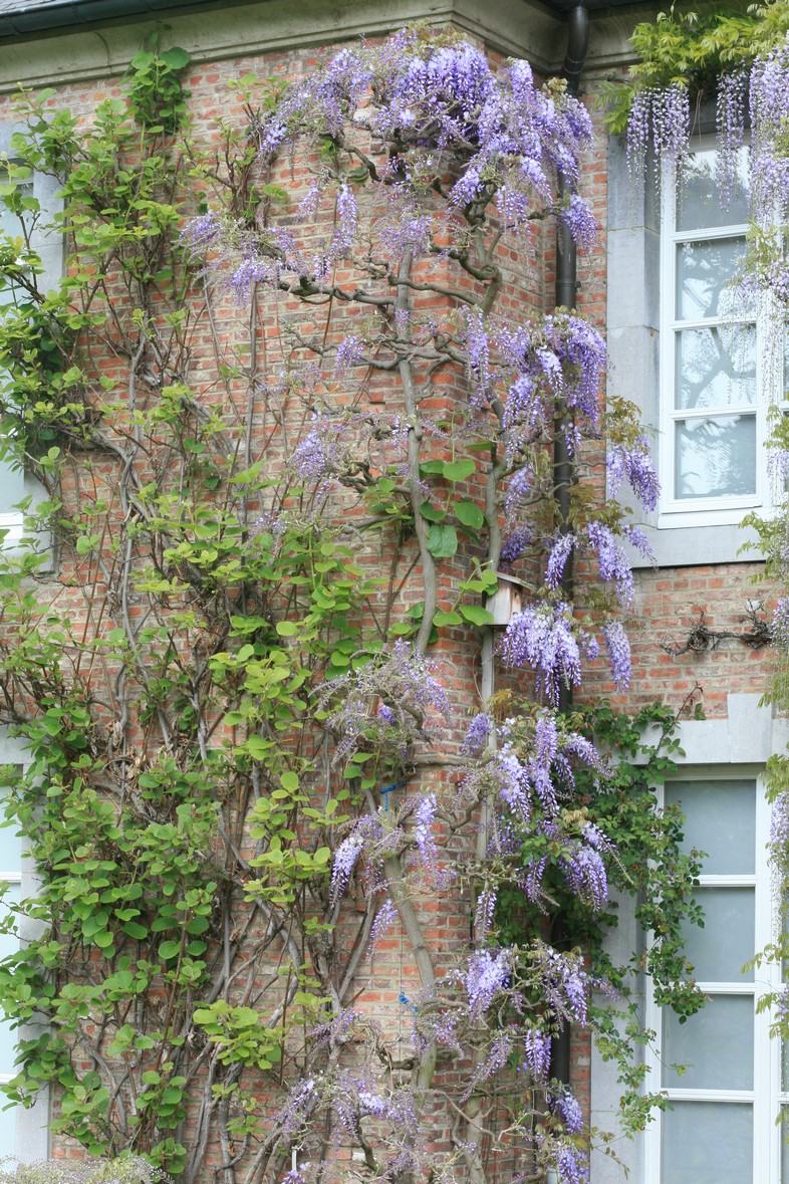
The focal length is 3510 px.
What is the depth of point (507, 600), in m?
14.516
